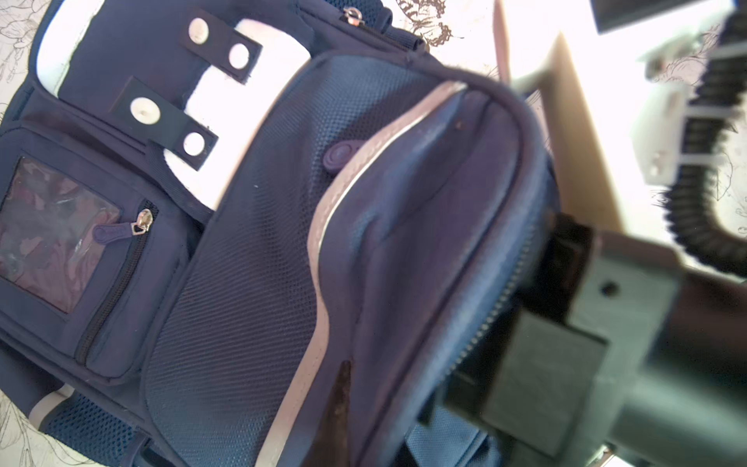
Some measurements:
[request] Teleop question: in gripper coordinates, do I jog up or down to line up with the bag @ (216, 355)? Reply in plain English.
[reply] For pointing at the bag @ (216, 355), the required vertical shift in the gripper's frame is down.
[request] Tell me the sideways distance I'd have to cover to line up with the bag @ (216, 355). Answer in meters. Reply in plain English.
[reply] The off-center distance of the bag @ (216, 355) from the gripper centerline is 0.079 meters left.
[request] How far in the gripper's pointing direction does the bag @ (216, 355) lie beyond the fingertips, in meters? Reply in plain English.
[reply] The along-axis distance from the fingertips to the bag @ (216, 355) works out to 0.042 meters.
